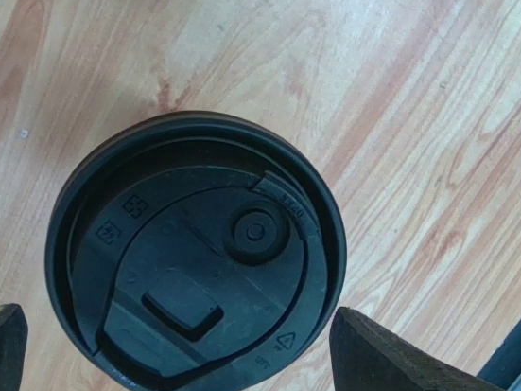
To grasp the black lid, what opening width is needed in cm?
8.5 cm
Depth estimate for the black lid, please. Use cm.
16.5 cm
